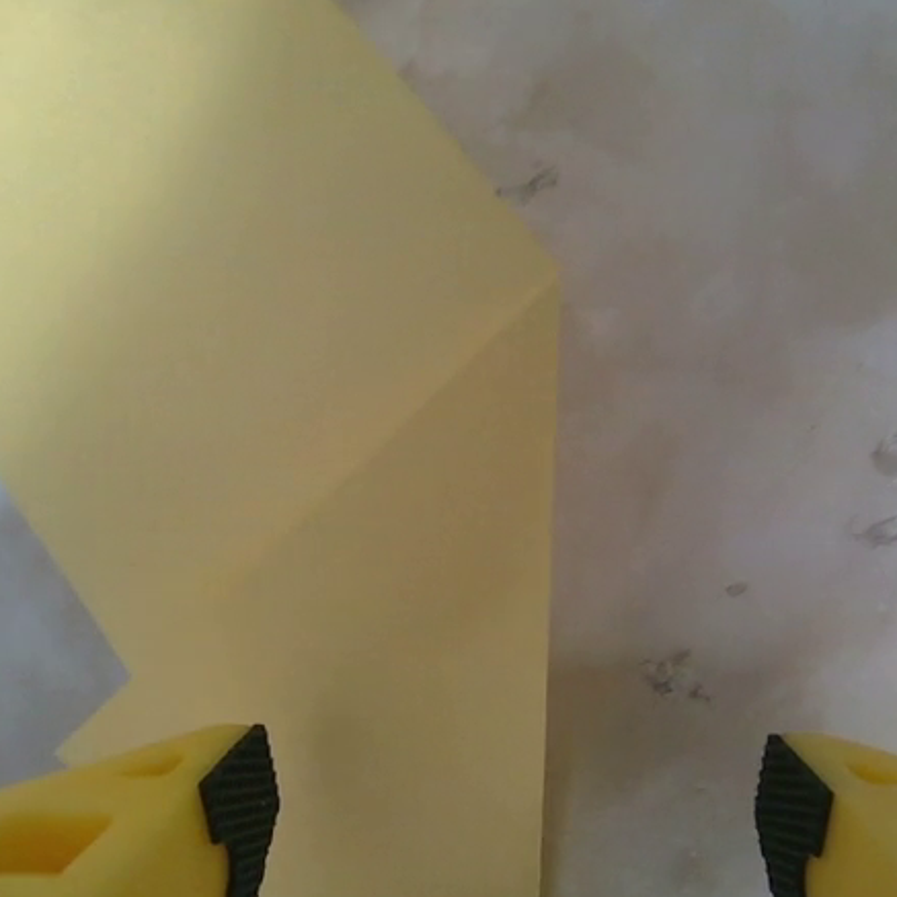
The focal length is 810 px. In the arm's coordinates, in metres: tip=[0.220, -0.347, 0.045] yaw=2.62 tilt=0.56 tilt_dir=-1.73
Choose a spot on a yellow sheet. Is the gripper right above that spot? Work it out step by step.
Yellow sheet: at (220, 302)
Where the gripper would land: (560, 709)
Offset right in the image ≈ -0.060 m
Offset up in the image ≈ 0.067 m
Image right, in the arm's axes = (cos(yaw), sin(yaw)) = (cos(2.62), sin(2.62)) = (-0.867, 0.498)
Image up, in the arm's axes = (-sin(yaw), cos(yaw)) = (-0.498, -0.867)
Move = offset right × image right + offset up × image up = -0.060 × (-0.867, 0.498) + 0.067 × (-0.498, -0.867) = (0.019, -0.088) m
New position = tip + move = (0.220, -0.347) + (0.019, -0.088) = (0.239, -0.435) m
Length of the move = √(0.019² + (-0.088)²) = 0.090 m
Lined up (within 0.02 m)? 0.090 ≥ 0.02, so no
